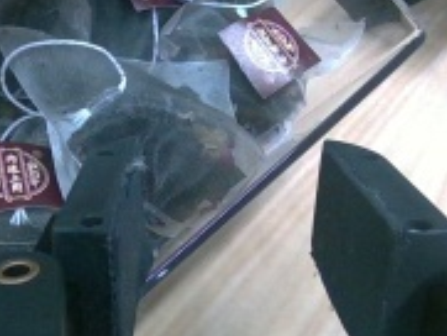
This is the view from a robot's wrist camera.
Estimate, in the real 3D scene, the distance from the spot at column 117, row 130 to the tea bag seen at column 154, row 134. Measure in millimetres.
Answer:
12 millimetres
How far away from the viewer does the tea bag seen at column 154, row 134 sit? Measure in millimetres.
Answer:
124 millimetres
What's the distance to the spot at column 117, row 130 from the camera position? Measure in millimetres.
Answer:
114 millimetres
For this image, is the spot at column 114, row 322 less than 200 millimetres away from the camera? Write 1 for yes and 0 for no.
Answer:
1
I want to know how far the spot at column 23, row 298 is from the camera. Measure in millimetres.
Answer:
64 millimetres
